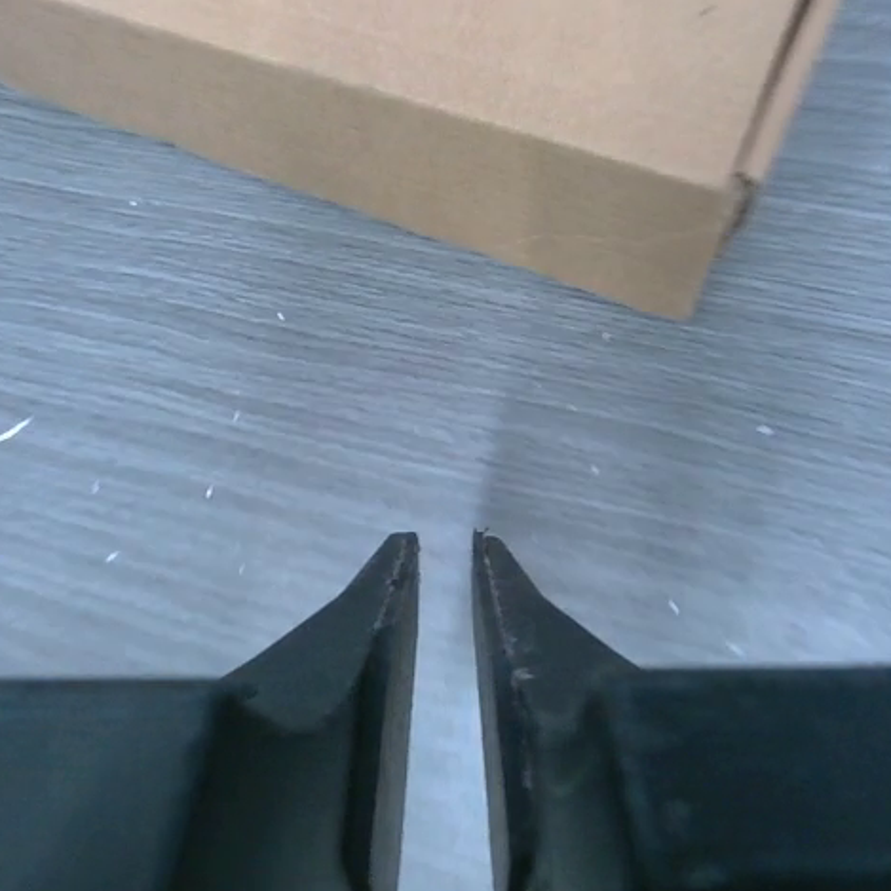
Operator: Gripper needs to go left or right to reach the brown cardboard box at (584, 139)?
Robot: Right
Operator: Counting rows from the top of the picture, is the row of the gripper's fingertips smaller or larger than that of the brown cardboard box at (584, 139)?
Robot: Larger
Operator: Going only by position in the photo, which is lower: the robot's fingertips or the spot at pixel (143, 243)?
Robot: The robot's fingertips
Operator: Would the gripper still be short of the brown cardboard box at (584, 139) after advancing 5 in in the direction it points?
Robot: No
